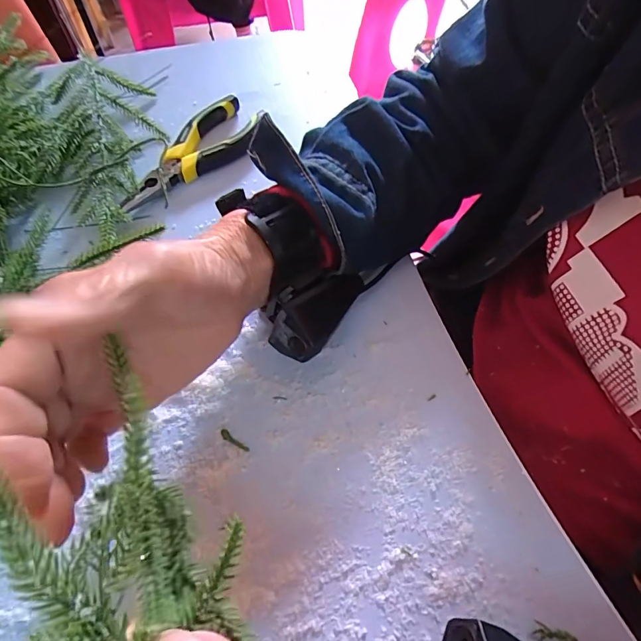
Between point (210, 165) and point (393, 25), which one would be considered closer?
point (210, 165)

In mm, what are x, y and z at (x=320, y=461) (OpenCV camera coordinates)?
(0, 79, 233)

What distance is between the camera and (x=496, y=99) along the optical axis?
24.6cm

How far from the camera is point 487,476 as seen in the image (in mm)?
230

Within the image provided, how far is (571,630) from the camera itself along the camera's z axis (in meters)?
0.195

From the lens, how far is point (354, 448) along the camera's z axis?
0.778 feet

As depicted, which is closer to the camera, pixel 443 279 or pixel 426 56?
pixel 443 279

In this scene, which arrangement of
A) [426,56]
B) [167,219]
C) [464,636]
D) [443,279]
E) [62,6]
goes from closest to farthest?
[464,636]
[167,219]
[443,279]
[426,56]
[62,6]

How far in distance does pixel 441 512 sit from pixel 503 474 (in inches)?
1.66

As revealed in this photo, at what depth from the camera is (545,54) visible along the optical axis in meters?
0.214

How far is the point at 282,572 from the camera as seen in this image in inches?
8.12

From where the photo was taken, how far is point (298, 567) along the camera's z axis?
20.8 centimetres

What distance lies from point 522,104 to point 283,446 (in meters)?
0.237

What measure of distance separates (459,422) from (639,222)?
13.8cm

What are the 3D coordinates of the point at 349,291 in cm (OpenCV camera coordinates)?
(1.8, -1.8, 25.3)

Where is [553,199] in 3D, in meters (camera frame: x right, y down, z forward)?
(0.130, -0.068, 0.232)

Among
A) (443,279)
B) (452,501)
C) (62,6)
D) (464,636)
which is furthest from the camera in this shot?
(62,6)

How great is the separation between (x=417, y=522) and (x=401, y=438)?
1.74 inches

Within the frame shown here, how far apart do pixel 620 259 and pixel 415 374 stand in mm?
123

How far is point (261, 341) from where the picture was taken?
0.271 metres

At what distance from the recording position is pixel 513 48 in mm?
228

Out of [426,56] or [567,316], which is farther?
[426,56]

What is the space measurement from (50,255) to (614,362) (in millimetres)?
365
